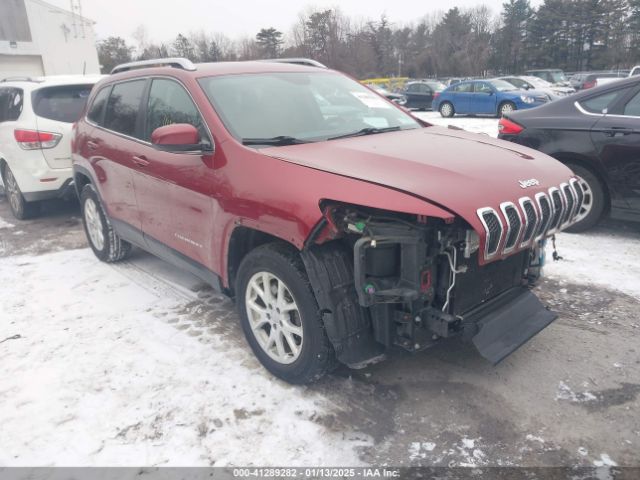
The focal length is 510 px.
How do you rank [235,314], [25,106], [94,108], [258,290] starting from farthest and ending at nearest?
[25,106] > [94,108] > [235,314] > [258,290]

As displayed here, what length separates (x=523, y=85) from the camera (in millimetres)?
19734

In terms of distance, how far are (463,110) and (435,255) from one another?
1843 cm

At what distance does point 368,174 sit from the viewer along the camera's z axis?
8.50 feet

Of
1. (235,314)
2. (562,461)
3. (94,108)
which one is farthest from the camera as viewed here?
(94,108)

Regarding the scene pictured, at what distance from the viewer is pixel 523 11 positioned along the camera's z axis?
62156 mm

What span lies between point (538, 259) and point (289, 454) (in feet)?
6.73

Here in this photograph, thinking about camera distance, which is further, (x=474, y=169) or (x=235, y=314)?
(x=235, y=314)

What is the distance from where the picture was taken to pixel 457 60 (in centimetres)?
5741

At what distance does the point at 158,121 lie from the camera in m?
3.92

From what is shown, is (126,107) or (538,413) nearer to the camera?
(538,413)

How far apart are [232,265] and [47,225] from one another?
4850 mm

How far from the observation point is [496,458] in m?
2.48

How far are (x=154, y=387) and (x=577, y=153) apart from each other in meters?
4.65

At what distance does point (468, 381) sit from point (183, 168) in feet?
7.61

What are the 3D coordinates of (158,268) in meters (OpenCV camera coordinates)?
(-1.64, 0.29, 5.16)

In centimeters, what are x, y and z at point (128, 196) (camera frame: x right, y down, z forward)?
(-166, -38, 440)

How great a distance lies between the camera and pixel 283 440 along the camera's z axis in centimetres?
264

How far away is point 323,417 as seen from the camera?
2.81 meters

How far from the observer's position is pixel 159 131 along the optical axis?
3152 millimetres

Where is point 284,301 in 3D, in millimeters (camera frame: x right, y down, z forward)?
(-207, 359, 2967)

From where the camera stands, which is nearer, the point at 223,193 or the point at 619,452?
the point at 619,452

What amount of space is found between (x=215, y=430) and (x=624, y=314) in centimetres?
309
